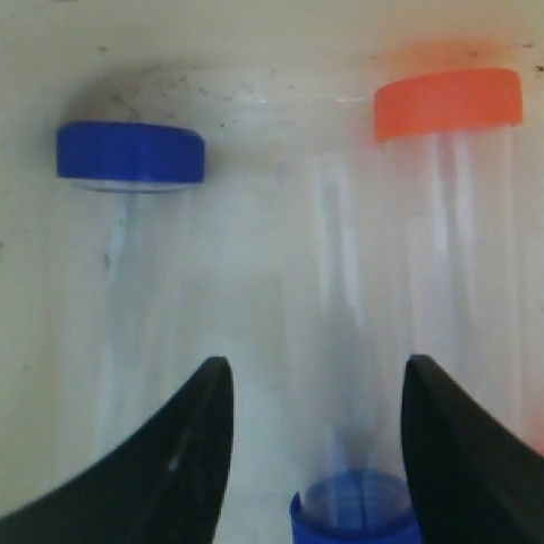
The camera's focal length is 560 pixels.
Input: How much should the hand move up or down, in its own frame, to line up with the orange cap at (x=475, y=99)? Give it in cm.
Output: up by 5.9 cm
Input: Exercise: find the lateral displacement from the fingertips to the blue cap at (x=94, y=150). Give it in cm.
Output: left by 4.9 cm
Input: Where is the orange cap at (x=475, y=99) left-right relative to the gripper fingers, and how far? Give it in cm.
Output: right by 3.7 cm
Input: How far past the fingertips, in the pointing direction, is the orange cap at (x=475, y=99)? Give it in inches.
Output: 1.3 in
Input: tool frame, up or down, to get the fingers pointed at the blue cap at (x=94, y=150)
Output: up
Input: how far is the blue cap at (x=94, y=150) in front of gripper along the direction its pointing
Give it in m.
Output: 0.021 m
